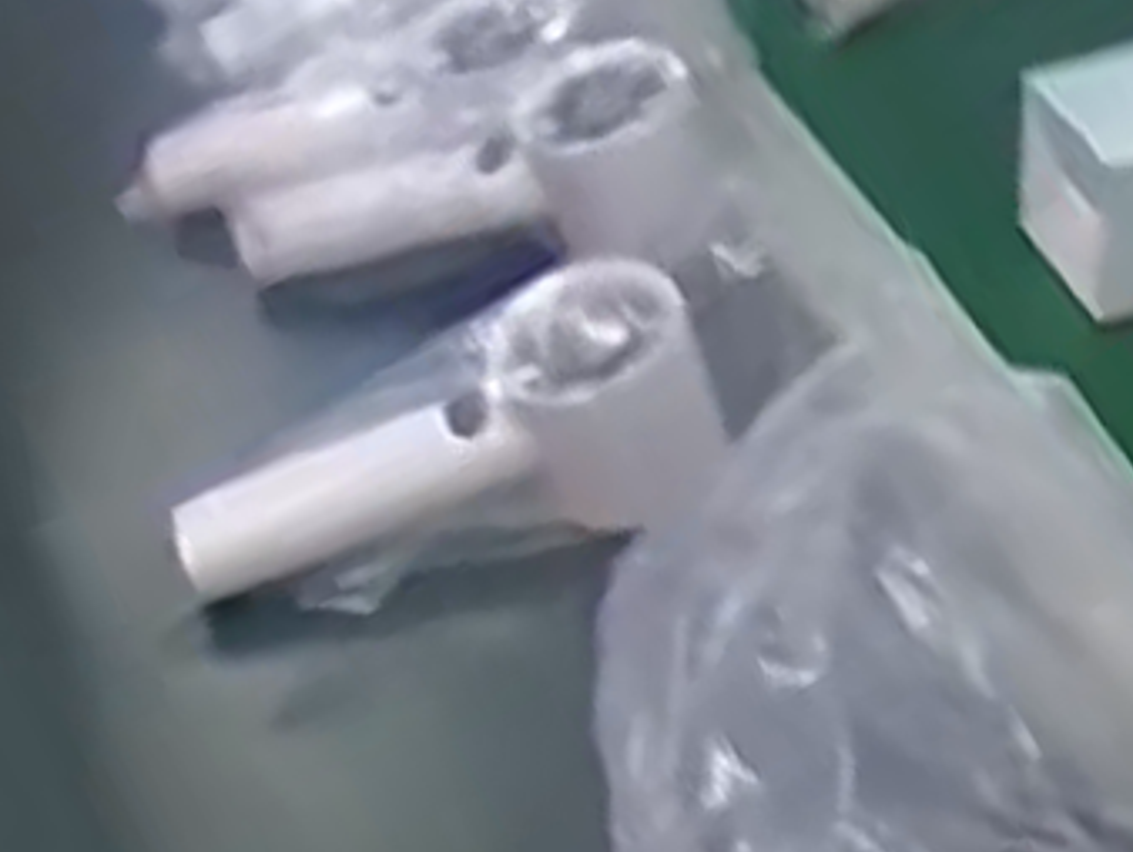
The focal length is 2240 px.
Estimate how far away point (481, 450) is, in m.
0.63
